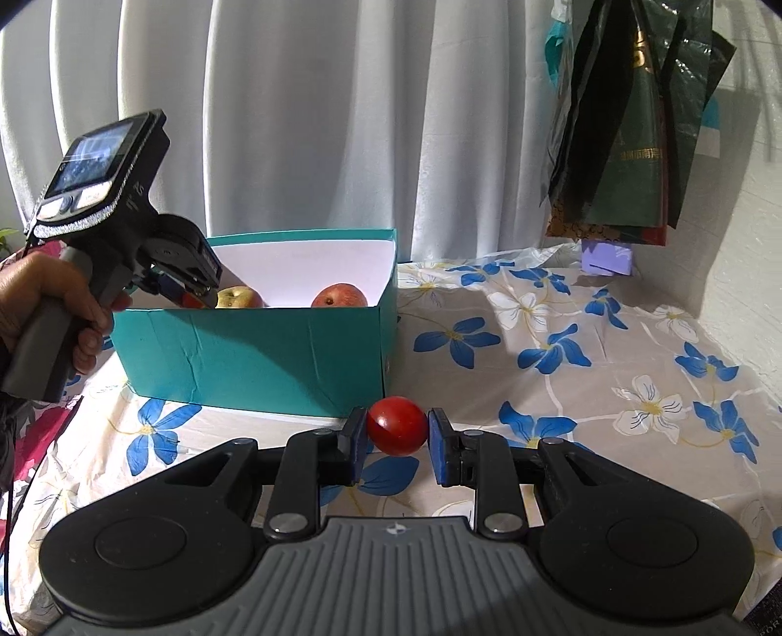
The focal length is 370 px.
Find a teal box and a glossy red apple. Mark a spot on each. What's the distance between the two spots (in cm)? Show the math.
Teal box: pixel (286, 356), depth ≈ 28.1 cm
Glossy red apple: pixel (343, 294), depth ≈ 39.9 cm
Gap across the image ≈ 6.6 cm
Depth gap = 39.9 - 28.1 = 11.8 cm
Straight-line distance = √(gap across the image² + depth gap²) = √(6.6² + 11.8²) = 13.5 cm
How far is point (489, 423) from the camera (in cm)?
30.3
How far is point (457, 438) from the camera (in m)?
0.099
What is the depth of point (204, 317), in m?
0.265
